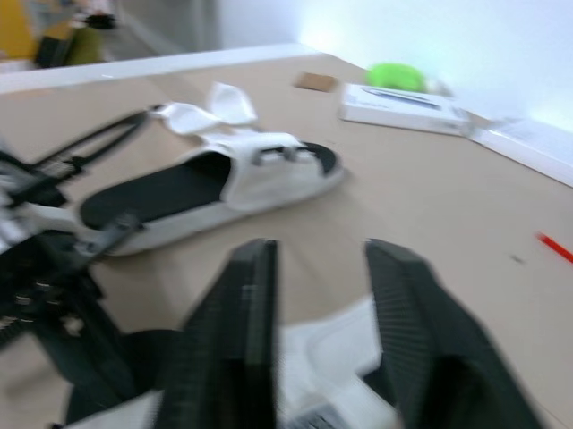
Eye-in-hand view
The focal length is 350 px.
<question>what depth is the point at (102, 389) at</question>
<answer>6.8 inches</answer>
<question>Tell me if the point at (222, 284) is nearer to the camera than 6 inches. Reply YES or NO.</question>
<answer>YES</answer>
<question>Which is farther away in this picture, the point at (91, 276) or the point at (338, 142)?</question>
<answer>the point at (338, 142)</answer>
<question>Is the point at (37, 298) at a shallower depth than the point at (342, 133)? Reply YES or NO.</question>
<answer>YES</answer>
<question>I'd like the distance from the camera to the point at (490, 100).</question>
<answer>22.9 inches</answer>
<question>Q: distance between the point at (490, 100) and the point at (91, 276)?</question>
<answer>25.1 inches</answer>
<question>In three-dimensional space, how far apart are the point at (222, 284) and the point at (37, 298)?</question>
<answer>5.9 inches</answer>
